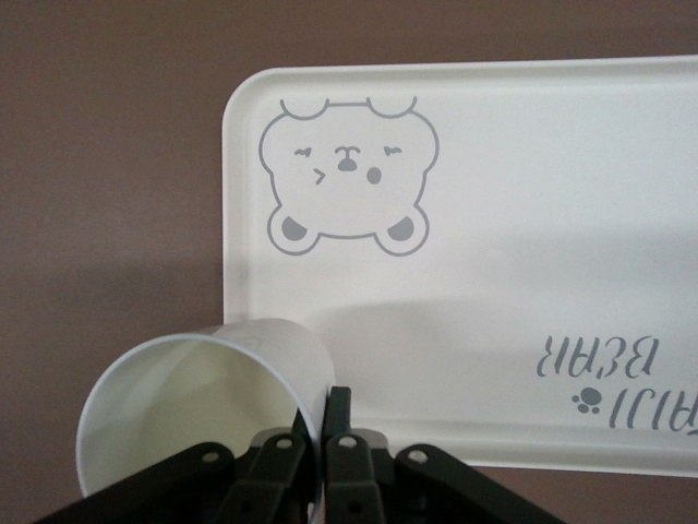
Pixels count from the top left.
The distance separating the tray @ (524, 197) and the cup @ (206, 409) is roughly 19.7 centimetres.
The tray @ (524, 197) appears at a camera distance of 23.6 centimetres.
Going straight from the spot at pixel (402, 198) to the spot at pixel (658, 50) covers 15.8 centimetres.
The z-distance from the camera to the cup @ (206, 409) is 18.7 centimetres.
Of the spot at pixel (263, 373) and the spot at pixel (157, 254), the one nearer the lens is the spot at pixel (263, 373).
